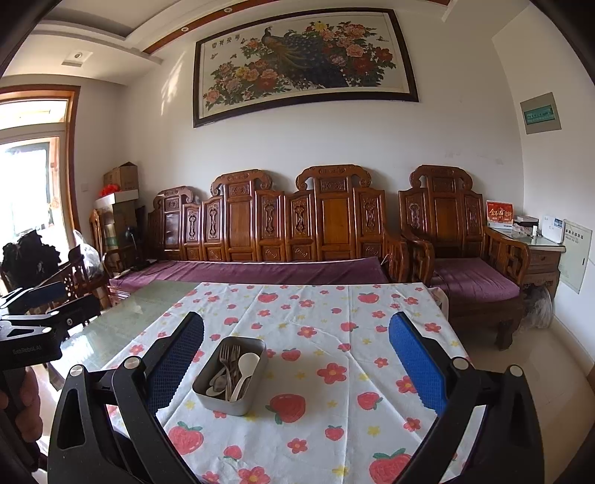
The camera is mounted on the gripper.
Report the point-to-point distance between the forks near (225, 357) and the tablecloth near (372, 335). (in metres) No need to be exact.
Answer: 0.4m
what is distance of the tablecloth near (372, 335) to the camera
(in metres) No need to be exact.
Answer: 0.6m
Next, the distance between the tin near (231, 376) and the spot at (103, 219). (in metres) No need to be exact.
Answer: 2.1m
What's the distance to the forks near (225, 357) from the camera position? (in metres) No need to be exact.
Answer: 0.5m
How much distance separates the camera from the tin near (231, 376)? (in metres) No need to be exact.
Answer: 0.5m
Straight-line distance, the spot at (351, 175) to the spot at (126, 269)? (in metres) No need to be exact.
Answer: 2.0m
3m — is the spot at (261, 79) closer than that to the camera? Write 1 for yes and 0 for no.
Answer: 1
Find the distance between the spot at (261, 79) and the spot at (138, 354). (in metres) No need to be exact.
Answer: 1.9m
